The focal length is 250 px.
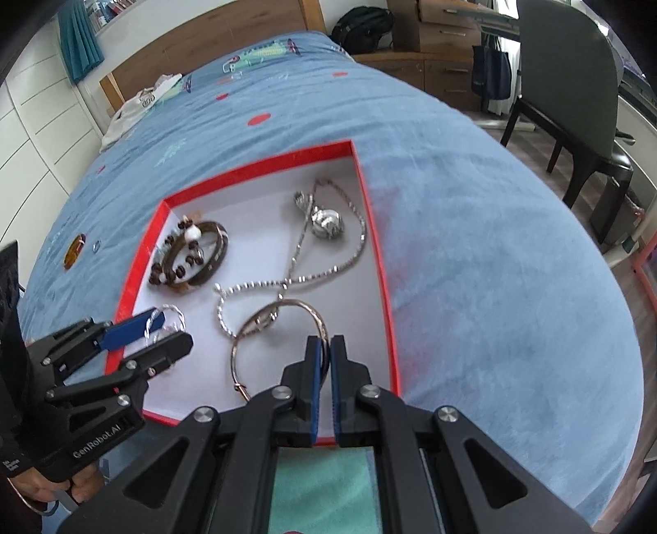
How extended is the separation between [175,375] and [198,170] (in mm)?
274

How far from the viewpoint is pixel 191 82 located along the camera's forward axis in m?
0.87

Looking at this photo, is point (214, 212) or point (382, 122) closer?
point (214, 212)

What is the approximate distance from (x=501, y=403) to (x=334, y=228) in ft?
0.53

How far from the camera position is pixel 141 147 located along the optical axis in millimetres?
512

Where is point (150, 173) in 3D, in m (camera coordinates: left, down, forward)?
(0.325, -0.195, 0.360)

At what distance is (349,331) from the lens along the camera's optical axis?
147 millimetres

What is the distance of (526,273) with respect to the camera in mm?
133

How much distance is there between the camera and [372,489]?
9.5 centimetres

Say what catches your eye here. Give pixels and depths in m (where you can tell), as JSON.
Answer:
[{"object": "thin metal bangle", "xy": [233, 353]}, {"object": "amber ring", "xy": [74, 250]}, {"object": "white floor", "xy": [352, 301], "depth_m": 0.156}, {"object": "small silver ring", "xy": [97, 245]}, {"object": "pendant necklace", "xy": [326, 219]}, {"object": "beaded bracelet", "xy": [219, 250]}]

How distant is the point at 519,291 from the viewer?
5.05 inches

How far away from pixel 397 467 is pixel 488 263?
0.14 m

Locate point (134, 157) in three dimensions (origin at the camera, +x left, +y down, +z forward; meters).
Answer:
(0.499, -0.314, 0.467)

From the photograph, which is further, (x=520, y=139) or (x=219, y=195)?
(x=520, y=139)

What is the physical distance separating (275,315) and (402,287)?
83 mm

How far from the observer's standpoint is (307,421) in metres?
0.07

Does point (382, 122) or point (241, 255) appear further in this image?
point (382, 122)

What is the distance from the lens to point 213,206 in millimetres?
230
